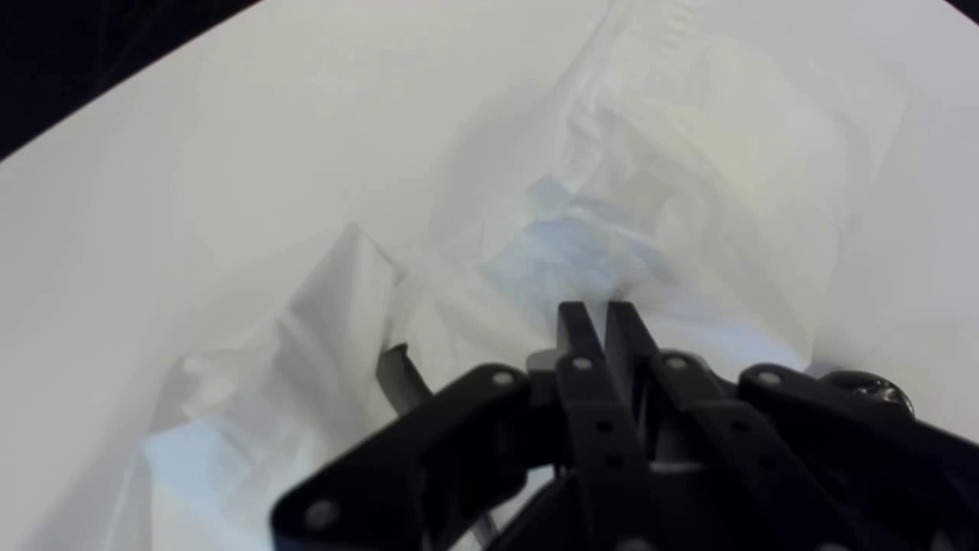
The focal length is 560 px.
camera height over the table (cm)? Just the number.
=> 19
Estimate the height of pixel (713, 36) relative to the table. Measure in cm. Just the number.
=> 0
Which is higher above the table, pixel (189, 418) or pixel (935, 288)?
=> pixel (189, 418)
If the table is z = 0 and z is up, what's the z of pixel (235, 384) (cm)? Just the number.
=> 5
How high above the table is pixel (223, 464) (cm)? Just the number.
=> 5
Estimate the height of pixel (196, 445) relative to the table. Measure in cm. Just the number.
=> 5
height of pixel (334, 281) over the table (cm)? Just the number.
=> 2
